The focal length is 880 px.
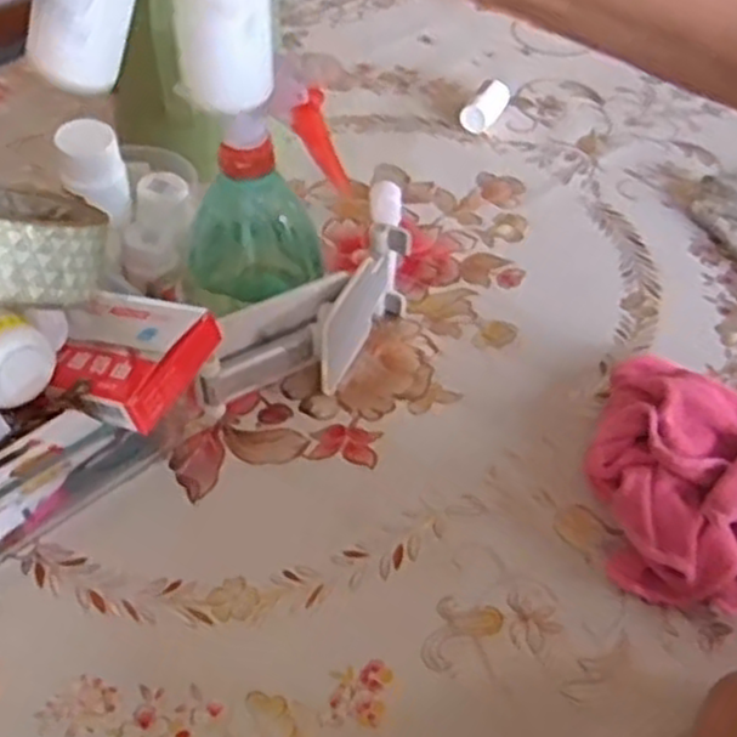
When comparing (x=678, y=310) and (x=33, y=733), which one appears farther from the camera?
(x=678, y=310)

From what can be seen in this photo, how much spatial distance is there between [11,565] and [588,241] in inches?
17.90

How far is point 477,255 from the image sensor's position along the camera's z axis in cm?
64.5

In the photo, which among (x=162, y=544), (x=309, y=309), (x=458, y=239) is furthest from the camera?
(x=458, y=239)

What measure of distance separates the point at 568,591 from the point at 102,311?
0.962 feet

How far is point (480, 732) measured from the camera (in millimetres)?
404

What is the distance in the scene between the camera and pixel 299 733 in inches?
15.85

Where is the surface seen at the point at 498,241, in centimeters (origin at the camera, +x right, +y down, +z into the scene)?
(9.5, -9.2, 65.8)

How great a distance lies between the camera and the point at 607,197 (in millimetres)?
701

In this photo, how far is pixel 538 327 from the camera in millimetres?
598

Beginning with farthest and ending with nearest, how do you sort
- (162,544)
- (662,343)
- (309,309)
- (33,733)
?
1. (662,343)
2. (309,309)
3. (162,544)
4. (33,733)

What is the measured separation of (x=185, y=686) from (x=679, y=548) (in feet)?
0.856

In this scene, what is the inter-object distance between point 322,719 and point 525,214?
0.422 meters

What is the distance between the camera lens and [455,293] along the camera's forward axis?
0.617m

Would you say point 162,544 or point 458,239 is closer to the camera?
point 162,544

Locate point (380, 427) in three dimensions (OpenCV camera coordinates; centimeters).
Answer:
(0.7, 3.6, 53.2)

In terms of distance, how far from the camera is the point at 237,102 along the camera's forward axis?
0.376 meters

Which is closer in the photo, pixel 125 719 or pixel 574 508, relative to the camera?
pixel 125 719

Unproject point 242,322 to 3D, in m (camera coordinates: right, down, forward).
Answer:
(-0.073, -0.026, 0.514)

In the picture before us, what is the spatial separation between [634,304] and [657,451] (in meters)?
0.170

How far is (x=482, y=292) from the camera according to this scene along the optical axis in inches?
24.35

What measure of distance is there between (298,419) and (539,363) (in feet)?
0.535

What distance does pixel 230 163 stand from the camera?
1.606 feet
